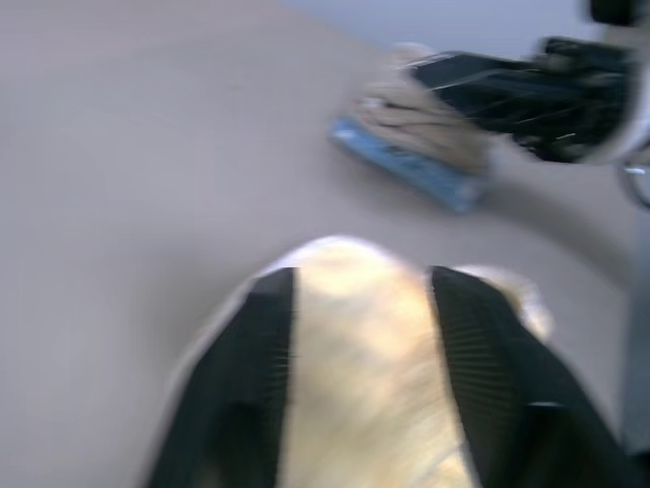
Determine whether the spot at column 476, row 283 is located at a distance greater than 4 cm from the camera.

Yes

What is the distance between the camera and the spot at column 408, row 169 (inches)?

15.5 in

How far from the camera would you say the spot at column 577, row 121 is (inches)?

8.5 in

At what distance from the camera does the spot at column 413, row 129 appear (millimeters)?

385 mm

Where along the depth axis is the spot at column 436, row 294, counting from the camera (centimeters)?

10.0 cm

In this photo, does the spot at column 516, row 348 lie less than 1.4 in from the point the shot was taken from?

No

